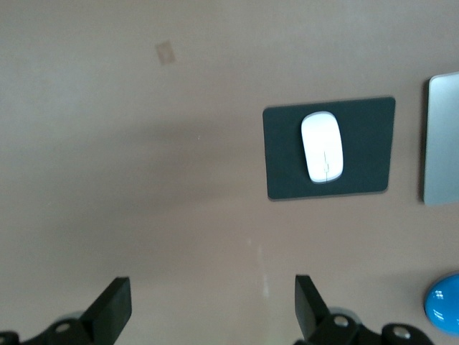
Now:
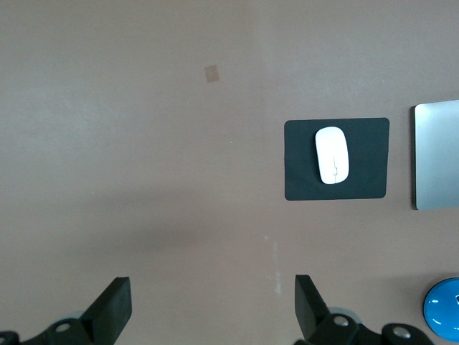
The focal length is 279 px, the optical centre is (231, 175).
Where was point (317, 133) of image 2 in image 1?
[303, 122]
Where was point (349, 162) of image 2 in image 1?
[344, 154]
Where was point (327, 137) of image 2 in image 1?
[315, 127]
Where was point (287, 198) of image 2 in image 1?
[270, 198]
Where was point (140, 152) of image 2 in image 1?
[92, 155]
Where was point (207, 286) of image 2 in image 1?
[189, 292]
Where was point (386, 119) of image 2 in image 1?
[392, 98]
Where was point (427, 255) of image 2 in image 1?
[433, 251]
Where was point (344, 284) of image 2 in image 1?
[338, 284]
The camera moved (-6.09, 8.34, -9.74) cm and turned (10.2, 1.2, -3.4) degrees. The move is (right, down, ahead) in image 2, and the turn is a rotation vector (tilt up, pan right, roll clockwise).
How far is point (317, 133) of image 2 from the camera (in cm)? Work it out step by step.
Same point in image 1: (303, 122)
Lens distortion: small
Corrected for the turn = (303, 122) rotated by (-10.2, -1.2, 3.4) degrees = (297, 176)
Disparity in y = 176 - 133 = 43 px
Pixels from centre = 176 - 175 = 1 px
Depth = (focal length · move down - pixels from centre · move ahead) / disparity = (279 · 8.34 - 1 · (-9.74)) / 43 = (2326.86 - (-9.74)) / 43 = 2336.6 / 43 = 54.3 cm
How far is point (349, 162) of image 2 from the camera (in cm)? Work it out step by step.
Same point in image 1: (344, 154)
Lens distortion: small
Corrected for the turn = (344, 154) rotated by (-10.2, -1.2, 3.4) degrees = (337, 210)
Disparity in y = 210 - 162 = 48 px
Pixels from centre = 210 - 175 = 35 px
Depth = (focal length · move down - pixels from centre · move ahead) / disparity = (279 · 8.34 - 35 · (-9.74)) / 48 = (2326.86 - (-340.9)) / 48 = 2667.76 / 48 = 55.6 cm
